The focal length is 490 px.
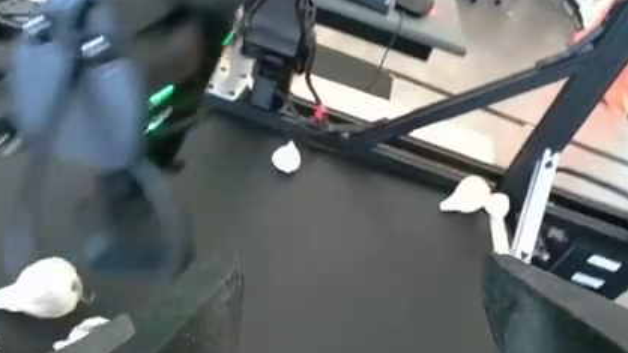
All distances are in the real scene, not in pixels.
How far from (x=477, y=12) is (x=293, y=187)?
4110mm

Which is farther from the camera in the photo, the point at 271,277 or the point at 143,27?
the point at 271,277

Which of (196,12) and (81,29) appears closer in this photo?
(81,29)

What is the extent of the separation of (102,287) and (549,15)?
5283mm

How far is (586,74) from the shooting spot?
0.558m

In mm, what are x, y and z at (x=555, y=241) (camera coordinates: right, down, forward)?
(353, 95, 702)

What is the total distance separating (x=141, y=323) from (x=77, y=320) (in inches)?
14.44

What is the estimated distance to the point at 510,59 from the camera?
11.787 ft

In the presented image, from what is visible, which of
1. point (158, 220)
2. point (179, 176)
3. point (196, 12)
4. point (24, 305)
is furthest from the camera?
point (179, 176)

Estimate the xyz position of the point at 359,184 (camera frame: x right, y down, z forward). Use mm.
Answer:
(59, 10, 627)

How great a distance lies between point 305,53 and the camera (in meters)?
0.603

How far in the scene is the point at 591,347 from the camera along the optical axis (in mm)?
69

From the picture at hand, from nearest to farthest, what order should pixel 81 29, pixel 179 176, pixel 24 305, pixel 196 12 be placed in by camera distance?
1. pixel 81 29
2. pixel 196 12
3. pixel 24 305
4. pixel 179 176

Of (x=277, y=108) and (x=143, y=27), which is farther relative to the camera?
(x=277, y=108)

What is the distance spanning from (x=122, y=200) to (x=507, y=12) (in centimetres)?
480.2

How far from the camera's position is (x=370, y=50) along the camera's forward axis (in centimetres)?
98.6

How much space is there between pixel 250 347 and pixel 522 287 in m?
0.359

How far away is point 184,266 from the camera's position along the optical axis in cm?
28.4

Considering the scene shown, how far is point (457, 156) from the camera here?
2.337 feet

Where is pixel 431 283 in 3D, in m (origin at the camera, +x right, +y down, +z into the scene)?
(0.129, 0.117, 0.529)

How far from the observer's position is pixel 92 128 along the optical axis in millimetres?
205

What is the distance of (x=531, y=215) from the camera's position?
2.016 feet

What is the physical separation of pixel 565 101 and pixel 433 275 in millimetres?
268
